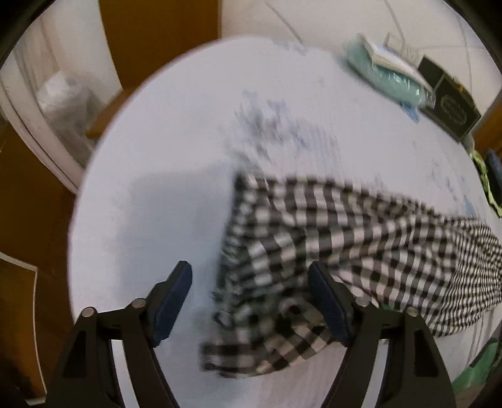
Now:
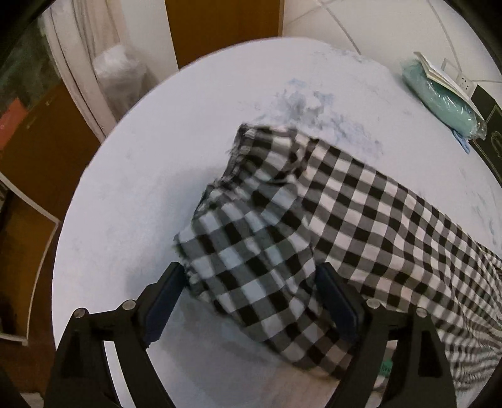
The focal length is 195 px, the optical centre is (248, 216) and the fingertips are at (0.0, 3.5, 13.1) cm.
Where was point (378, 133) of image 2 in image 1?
[332, 130]
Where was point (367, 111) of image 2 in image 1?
[318, 109]
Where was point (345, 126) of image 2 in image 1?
[302, 132]
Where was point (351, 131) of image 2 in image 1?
[308, 137]
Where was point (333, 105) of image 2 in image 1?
[287, 112]
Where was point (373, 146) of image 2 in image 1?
[329, 145]
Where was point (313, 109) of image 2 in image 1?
[271, 122]
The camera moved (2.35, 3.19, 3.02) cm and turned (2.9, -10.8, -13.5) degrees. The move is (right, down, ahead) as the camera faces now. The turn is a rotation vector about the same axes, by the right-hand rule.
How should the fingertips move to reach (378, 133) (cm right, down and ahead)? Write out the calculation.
Match in image 1: (332, 130)
Lens distortion: too large to triangulate
Estimated depth ≈ 19.2 cm
Right of the camera ≈ 16.7 cm
Down from the camera ≈ -10.6 cm
Offset = (right, down, depth) − fingertips = (16.7, -10.6, 19.2) − (0.0, 3.5, 13.1) = (16.7, -14.1, 6.1) cm
Between the fingers? no
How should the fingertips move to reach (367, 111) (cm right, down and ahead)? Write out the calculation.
Match in image 1: (318, 109)
Lens distortion: too large to triangulate
Estimated depth ≈ 21.3 cm
Right of the camera ≈ 17.3 cm
Down from the camera ≈ -15.2 cm
Offset = (right, down, depth) − fingertips = (17.3, -15.2, 21.3) − (0.0, 3.5, 13.1) = (17.3, -18.7, 8.2) cm
Between the fingers? no
